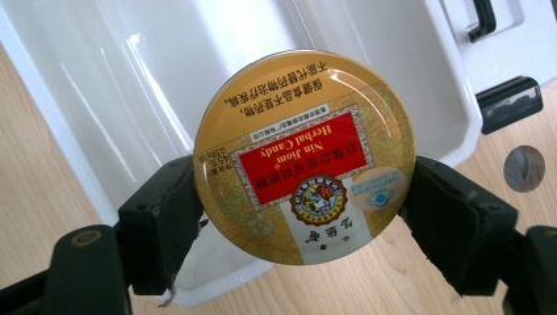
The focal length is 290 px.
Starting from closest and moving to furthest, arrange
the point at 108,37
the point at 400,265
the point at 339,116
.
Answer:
the point at 339,116 < the point at 108,37 < the point at 400,265

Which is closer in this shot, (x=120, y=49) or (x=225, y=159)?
(x=225, y=159)

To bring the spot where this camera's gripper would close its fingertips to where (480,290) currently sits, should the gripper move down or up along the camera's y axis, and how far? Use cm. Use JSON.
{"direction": "down", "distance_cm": 2.6}

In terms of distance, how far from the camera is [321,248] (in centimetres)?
8.6

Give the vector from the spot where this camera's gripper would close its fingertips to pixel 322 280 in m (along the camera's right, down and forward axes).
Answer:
(0.033, 0.109, 0.154)

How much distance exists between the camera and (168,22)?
23.6cm

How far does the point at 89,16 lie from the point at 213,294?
0.235 metres

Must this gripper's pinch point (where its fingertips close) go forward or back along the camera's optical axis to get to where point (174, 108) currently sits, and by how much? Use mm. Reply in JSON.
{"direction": "forward", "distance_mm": 127}

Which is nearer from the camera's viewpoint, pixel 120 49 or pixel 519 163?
pixel 120 49

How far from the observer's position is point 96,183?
0.117 meters

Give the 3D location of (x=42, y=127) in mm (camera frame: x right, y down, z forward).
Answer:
(-188, -23, 226)

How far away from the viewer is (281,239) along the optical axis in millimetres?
85

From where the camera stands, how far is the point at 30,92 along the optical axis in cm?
11.5

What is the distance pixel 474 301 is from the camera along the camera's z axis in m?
0.292

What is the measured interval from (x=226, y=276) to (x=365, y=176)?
0.268 ft

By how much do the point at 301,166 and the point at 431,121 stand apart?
0.126m

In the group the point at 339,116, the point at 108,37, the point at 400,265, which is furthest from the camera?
the point at 400,265

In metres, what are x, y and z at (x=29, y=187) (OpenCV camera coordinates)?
(-0.199, 0.024, 0.227)

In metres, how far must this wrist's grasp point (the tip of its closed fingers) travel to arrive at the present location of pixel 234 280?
0.058

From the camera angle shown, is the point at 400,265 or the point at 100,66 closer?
the point at 100,66

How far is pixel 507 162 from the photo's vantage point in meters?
0.294

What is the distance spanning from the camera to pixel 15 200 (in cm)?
22.6

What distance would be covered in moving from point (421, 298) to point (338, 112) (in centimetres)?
28.7

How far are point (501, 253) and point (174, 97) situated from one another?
0.768 feet

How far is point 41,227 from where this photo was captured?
9.03 inches

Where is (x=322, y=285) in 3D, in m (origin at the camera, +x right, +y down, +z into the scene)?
(0.042, 0.120, 0.267)

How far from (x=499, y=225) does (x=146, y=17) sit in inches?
10.48
